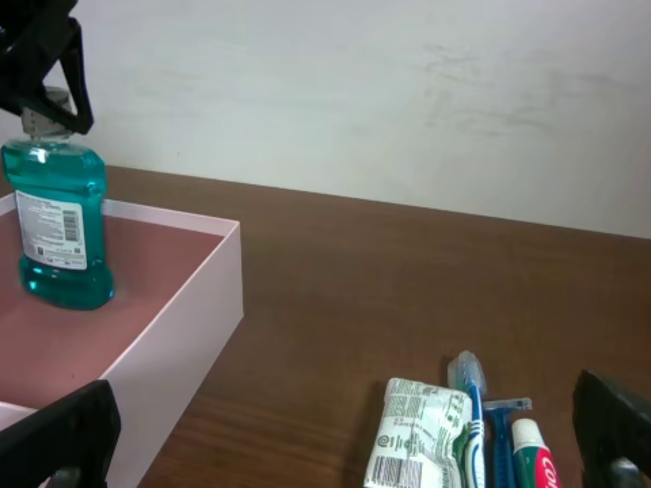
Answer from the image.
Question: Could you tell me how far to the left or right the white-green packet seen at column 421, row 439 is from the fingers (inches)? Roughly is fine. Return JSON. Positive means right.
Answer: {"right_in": 2}

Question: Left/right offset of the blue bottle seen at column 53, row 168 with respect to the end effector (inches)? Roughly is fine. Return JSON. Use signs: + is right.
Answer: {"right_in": -8}

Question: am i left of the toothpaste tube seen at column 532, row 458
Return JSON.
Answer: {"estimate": true}

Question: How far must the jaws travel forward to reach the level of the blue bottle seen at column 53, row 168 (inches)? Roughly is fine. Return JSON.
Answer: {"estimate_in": 9}

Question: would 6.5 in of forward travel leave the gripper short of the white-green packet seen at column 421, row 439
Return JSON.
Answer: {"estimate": false}

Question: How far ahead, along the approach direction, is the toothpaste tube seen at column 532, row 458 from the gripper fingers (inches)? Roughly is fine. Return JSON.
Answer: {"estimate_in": 4}

